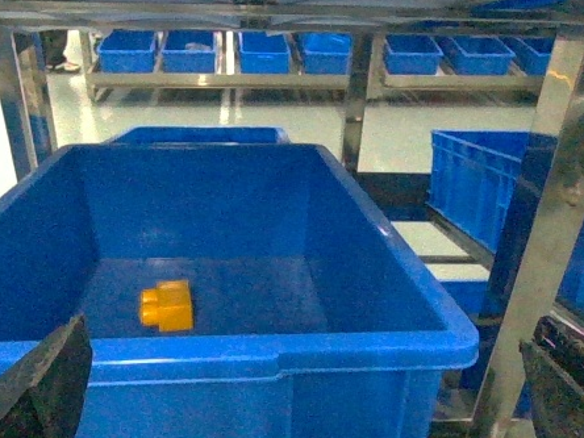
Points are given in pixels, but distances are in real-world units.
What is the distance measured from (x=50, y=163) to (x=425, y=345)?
19.70 inches

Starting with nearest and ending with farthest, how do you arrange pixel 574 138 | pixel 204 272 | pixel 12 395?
pixel 12 395
pixel 574 138
pixel 204 272

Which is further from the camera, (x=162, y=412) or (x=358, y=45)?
(x=358, y=45)

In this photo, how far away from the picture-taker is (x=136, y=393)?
0.27m

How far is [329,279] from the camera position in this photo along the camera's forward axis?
0.61m

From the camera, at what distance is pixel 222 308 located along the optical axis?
63.5 centimetres

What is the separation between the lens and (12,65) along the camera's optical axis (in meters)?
0.97

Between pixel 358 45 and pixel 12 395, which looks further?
pixel 358 45

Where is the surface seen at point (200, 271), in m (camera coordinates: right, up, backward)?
(-0.124, -0.071, -0.712)

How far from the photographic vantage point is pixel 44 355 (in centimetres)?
8.2

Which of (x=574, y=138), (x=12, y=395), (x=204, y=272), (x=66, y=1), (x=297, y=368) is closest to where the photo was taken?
(x=12, y=395)

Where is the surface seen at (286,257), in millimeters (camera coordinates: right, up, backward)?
(-10, -54, -758)

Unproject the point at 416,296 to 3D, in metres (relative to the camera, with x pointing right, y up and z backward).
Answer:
(0.079, -0.050, -0.346)

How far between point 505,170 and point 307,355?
66.7 cm

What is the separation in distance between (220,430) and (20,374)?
0.747ft

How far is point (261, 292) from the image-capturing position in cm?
67.1

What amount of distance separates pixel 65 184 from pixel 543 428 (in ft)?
2.05

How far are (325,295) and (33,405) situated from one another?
0.55 metres

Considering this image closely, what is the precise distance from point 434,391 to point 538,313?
0.17 m

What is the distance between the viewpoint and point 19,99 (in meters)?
1.01

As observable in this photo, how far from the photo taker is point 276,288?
0.68m

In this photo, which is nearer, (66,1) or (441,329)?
(441,329)

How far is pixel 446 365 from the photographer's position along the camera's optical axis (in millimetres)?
282
